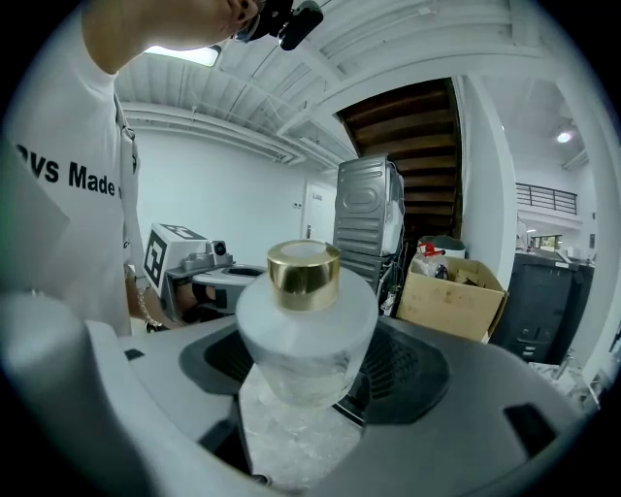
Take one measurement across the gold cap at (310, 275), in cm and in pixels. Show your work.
Physical size ≈ 2.7 cm
Endpoints: (268, 275), (339, 275)
Size in the image = 339 − 268 = 71 px
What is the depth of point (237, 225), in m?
2.106
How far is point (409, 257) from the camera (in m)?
2.177
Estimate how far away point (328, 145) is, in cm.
212.5
